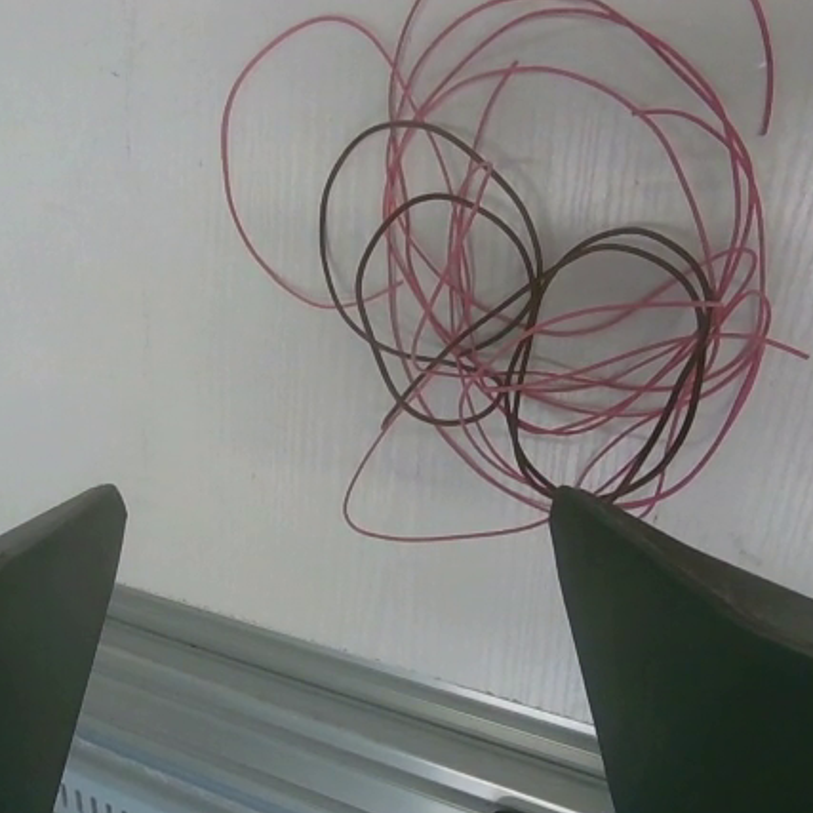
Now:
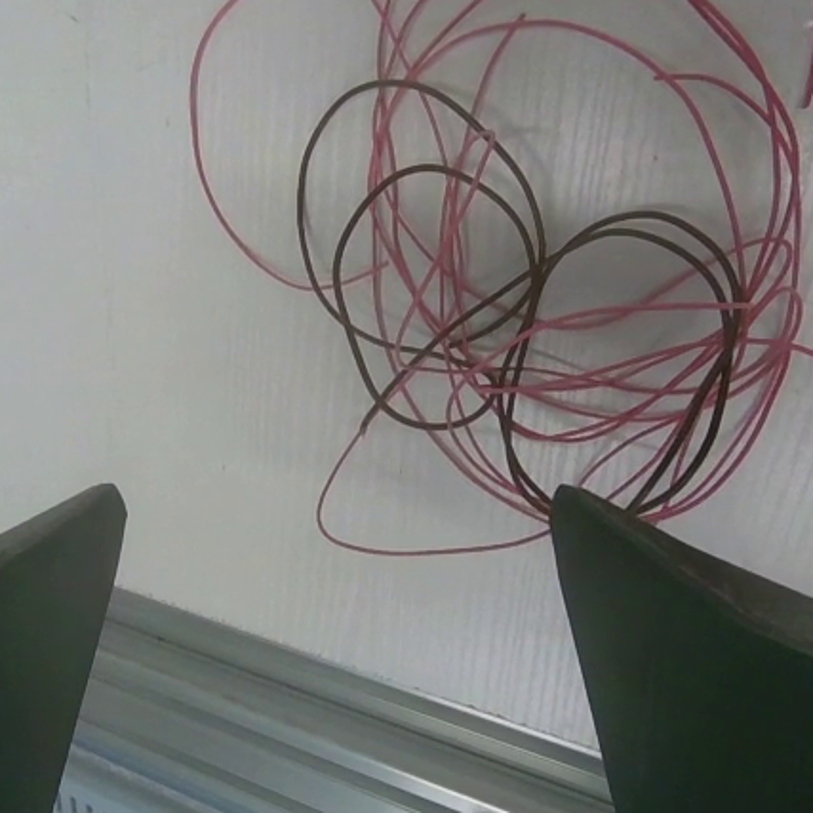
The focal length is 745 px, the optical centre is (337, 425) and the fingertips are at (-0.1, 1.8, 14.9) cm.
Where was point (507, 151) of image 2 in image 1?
[505, 179]
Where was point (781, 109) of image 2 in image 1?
[737, 138]
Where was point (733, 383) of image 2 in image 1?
[714, 379]
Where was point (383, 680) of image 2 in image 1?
[406, 673]
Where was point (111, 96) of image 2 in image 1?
[149, 141]
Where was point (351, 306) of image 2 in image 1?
[371, 321]
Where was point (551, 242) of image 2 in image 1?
[547, 258]
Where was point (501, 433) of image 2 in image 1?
[508, 429]
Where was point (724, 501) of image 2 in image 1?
[712, 486]
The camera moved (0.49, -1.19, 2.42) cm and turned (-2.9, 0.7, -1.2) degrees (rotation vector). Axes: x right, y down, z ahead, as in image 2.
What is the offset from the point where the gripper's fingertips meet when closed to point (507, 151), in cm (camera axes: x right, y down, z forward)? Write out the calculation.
Same point in image 1: (505, 179)
Lens distortion: small
With the camera's turn undone = (505, 179) rotated by (2.9, -0.7, 1.2) degrees = (504, 141)
Parallax in y = 141 - 151 = -10 px
Pixels from centre = 141 - 425 = -284 px
Depth = (focal length * move down - pixels from centre * move ahead) / parallax = (745 * (-1.19) - (-284) * 2.42) / (-10) = (-886.55 - (-687.28)) / (-10) = -199.27 / (-10) = 19.9 cm
Right of the camera = (x - centre x) * depth / focal length = (507 - 337) * 19.9 / 745 = 4.5 cm
Down from the camera = (y - centre y) * depth / focal length = (151 - 425) * 19.9 / 745 = -7.3 cm
Offset = (right, down, depth) - fingertips = (4.5, -7.3, 19.9) - (-0.1, 1.8, 14.9) = (4.6, -9.1, 5.0) cm
If I closed now, would that point be between the fingertips? no
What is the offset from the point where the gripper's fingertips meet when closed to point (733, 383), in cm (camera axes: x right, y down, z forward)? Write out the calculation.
Same point in image 1: (714, 379)
Lens distortion: small
With the camera's turn undone = (714, 379) rotated by (2.9, -0.7, 1.2) degrees = (705, 349)
Parallax in y = 349 - 383 = -34 px
Pixels from centre = 349 - 425 = -76 px
Depth = (focal length * move down - pixels from centre * move ahead) / parallax = (745 * (-1.19) - (-76) * 2.42) / (-34) = (-886.55 - (-183.92)) / (-34) = -702.63 / (-34) = 20.7 cm
Right of the camera = (x - centre x) * depth / focal length = (733 - 337) * 20.7 / 745 = 11.0 cm
Down from the camera = (y - centre y) * depth / focal length = (383 - 425) * 20.7 / 745 = -1.2 cm
Offset = (right, down, depth) - fingertips = (11.0, -1.2, 20.7) - (-0.1, 1.8, 14.9) = (11.1, -3.0, 5.8) cm
If I closed now, would that point be between the fingertips? no
